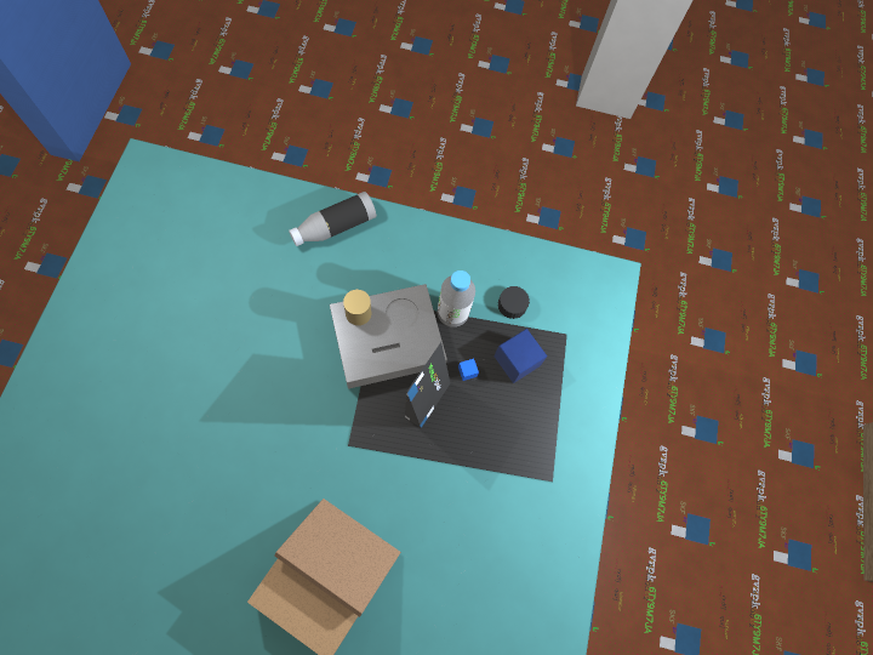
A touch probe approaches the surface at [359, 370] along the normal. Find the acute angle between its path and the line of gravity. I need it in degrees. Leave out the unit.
0
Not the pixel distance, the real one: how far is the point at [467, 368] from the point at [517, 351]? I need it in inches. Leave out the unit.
3
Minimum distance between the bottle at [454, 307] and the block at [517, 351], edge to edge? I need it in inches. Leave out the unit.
3
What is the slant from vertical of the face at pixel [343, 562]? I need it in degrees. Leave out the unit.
50
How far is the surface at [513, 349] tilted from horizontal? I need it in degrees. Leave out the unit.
1
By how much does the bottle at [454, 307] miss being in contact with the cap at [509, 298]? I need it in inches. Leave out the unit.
2
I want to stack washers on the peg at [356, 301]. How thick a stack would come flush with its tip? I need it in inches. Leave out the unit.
2
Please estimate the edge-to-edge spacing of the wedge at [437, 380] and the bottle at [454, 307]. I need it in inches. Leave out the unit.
3
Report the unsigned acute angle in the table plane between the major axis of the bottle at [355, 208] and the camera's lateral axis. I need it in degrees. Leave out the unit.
29
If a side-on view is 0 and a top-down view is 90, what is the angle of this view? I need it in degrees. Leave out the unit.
69
